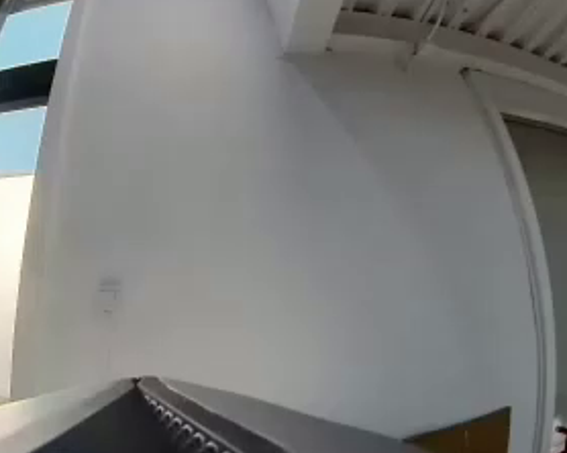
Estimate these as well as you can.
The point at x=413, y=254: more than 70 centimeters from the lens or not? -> yes
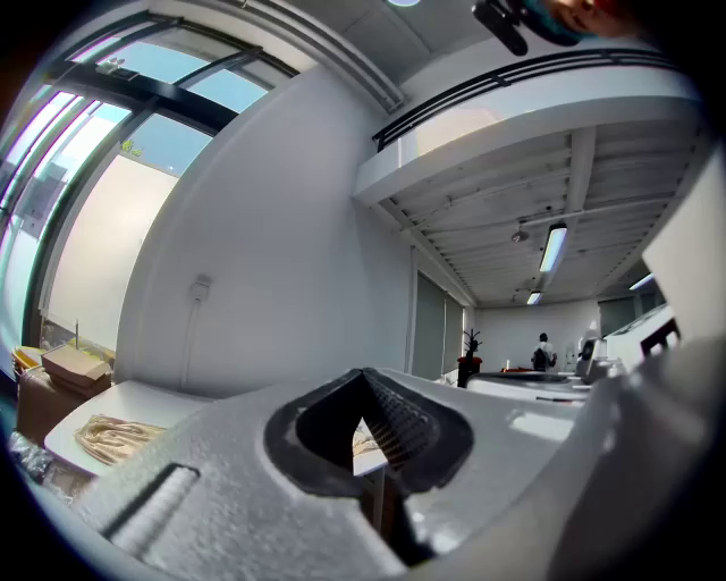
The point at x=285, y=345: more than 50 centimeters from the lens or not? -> yes
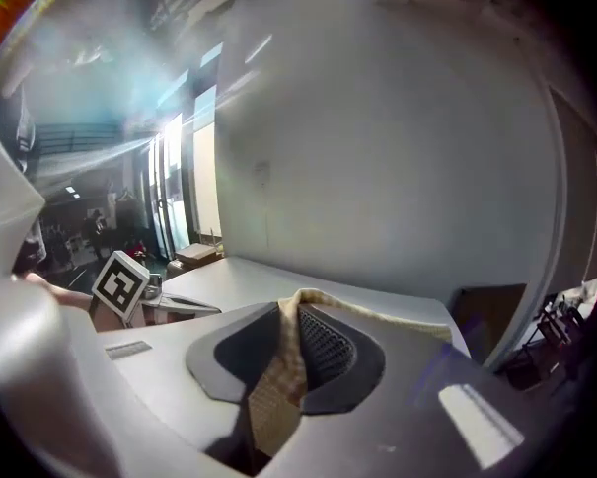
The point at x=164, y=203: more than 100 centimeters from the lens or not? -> yes
